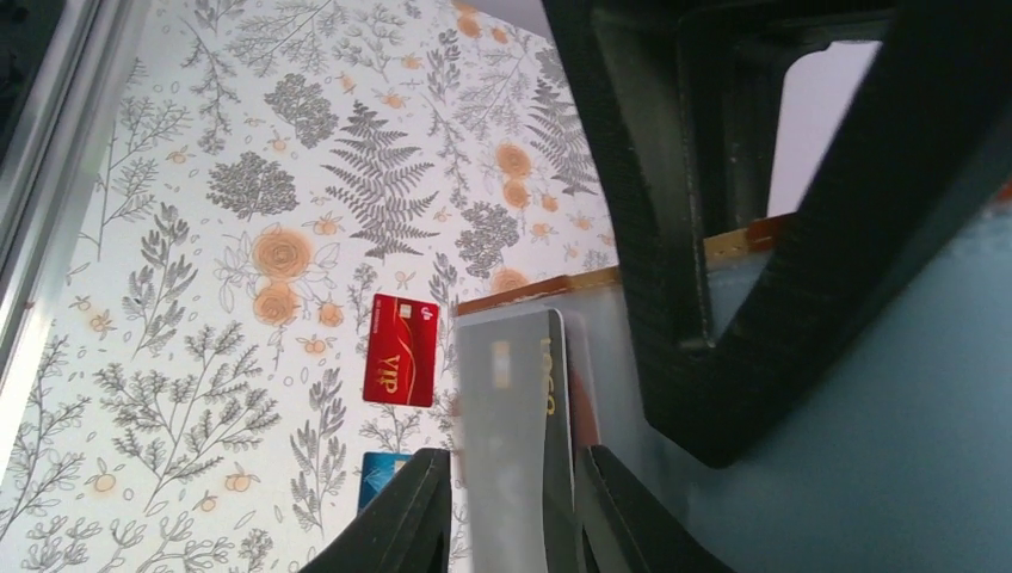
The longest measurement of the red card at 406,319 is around 8.3 centimeters.
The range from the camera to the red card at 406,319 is 40.9 centimeters.
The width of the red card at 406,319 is 5.3 centimeters.
